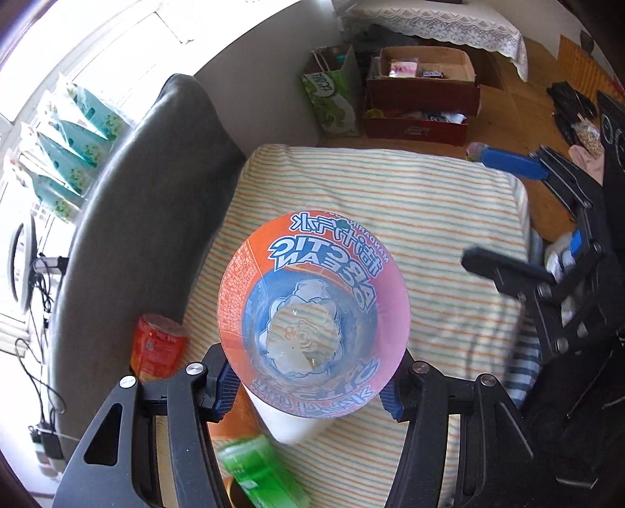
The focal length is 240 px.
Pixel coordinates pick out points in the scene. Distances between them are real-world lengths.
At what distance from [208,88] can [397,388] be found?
0.46 meters

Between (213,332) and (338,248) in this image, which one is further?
(213,332)

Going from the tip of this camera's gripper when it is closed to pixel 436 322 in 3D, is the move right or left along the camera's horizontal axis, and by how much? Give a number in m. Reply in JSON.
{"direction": "right", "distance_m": 0.135}

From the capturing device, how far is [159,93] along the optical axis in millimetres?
266

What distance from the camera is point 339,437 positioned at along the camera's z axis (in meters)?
0.22

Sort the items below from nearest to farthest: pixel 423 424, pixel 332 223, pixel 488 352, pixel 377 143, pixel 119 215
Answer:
1. pixel 423 424
2. pixel 332 223
3. pixel 488 352
4. pixel 119 215
5. pixel 377 143

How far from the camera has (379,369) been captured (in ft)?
0.23

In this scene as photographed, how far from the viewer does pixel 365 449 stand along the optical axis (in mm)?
200

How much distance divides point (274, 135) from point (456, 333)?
0.54 metres

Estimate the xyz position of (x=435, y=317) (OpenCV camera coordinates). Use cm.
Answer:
(13.5, 6.0, 22.6)

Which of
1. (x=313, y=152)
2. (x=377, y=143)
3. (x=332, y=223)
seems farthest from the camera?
(x=377, y=143)

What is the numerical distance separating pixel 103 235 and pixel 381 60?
29.98 inches

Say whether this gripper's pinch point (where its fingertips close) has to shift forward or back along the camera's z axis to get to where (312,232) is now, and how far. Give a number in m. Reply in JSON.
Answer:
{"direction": "back", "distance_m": 0.042}

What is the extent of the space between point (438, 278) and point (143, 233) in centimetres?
39.4

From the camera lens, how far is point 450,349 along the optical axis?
20.8 centimetres

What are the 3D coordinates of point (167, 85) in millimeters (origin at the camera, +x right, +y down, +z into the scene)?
(-228, -281, 261)

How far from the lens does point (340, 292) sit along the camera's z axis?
0.09 meters

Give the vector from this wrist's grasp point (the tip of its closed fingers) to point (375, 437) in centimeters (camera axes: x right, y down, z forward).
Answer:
(7.3, 15.8, 7.2)

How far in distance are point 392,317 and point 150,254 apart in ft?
1.18

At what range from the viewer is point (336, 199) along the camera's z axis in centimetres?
30.9

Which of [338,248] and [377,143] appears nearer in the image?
[338,248]

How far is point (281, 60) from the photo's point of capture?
1.409ft

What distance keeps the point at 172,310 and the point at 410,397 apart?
1.288 ft

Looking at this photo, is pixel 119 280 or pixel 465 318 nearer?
pixel 465 318

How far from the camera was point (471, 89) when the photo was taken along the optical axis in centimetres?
38.1

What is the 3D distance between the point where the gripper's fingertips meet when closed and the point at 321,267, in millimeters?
52

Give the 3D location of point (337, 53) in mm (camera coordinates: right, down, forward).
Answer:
(88, -635, 535)
